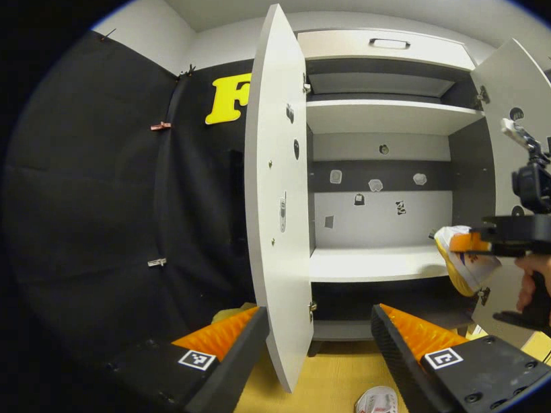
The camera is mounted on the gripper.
(1) Could you work out the distance between the open shoe cabinet at pixel (387, 119) and the point at (461, 200)? No need to be exact.
Solution: ~37 centimetres
(2) Ranking the open shoe cabinet at pixel (387, 119) and the point at (281, 247) by distance from the camera, which comes out farther?
Solution: The open shoe cabinet at pixel (387, 119)
(3) Work out how far the point at (412, 291) is from the camera's viewpoint. No need to be exact.
Solution: ~58 centimetres
(4) Distance from the point at (272, 309) to the point at (357, 81)? No need to be exact.
Solution: ~71 centimetres
(5) Work out how far the point at (194, 213) is from the camera's viewpoint. No need to be exact.
Solution: ~94 centimetres
(6) what depth is the point at (272, 309) at
No need to be exact.
Solution: ~24 centimetres
